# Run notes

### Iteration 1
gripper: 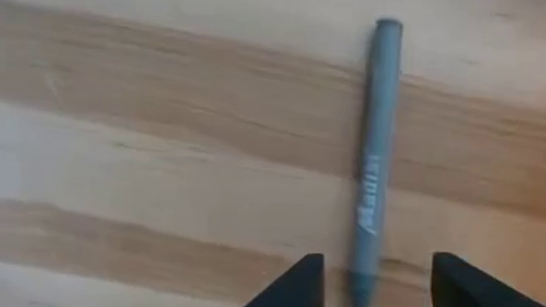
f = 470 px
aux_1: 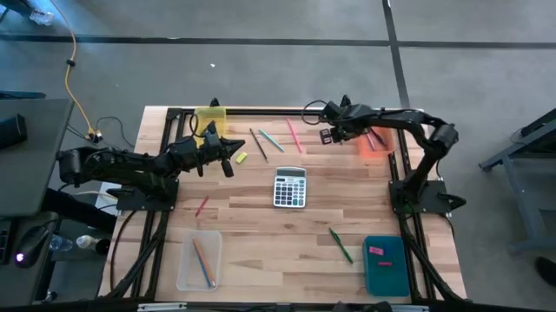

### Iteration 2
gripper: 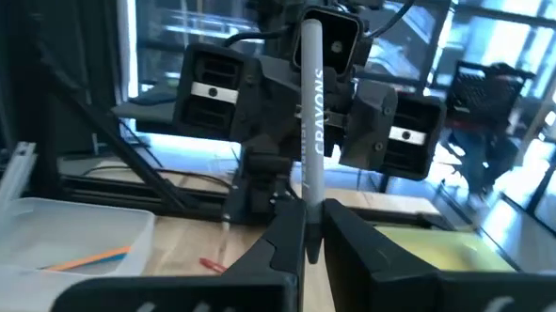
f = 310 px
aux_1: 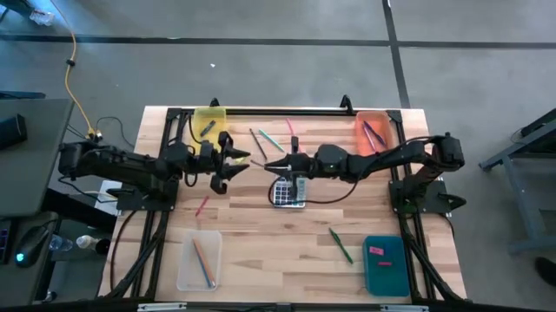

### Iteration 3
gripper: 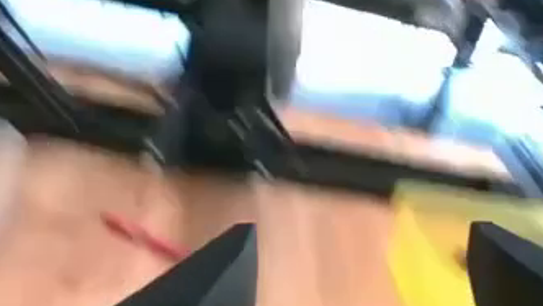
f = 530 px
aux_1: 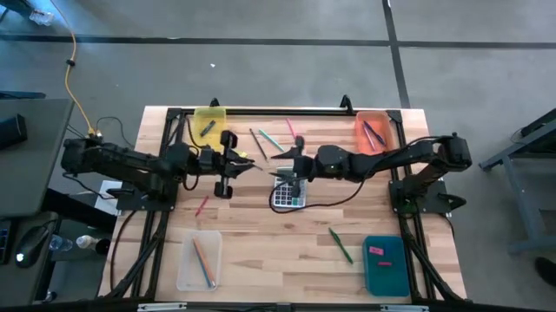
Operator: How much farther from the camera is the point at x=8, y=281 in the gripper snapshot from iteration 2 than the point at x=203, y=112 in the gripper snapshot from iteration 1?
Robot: 20.3 centimetres
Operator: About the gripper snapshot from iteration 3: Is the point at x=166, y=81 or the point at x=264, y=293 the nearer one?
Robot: the point at x=264, y=293
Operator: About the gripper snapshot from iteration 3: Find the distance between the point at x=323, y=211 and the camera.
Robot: about 53.4 centimetres
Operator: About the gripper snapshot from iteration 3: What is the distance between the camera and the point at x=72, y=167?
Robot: about 50.3 centimetres
